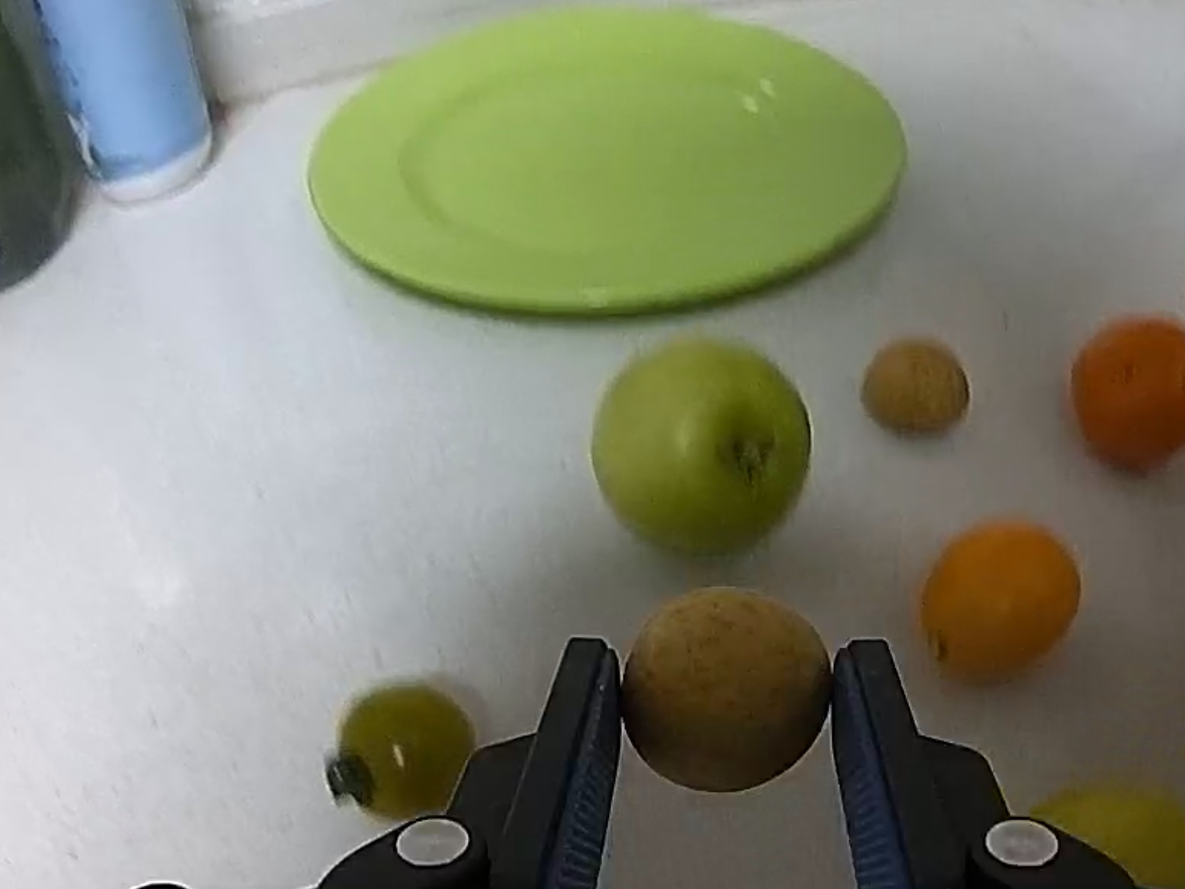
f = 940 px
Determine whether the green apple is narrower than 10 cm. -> yes
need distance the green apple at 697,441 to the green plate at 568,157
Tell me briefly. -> Roughly 19.0 cm.
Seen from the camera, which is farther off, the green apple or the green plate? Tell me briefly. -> The green plate sits farther back.
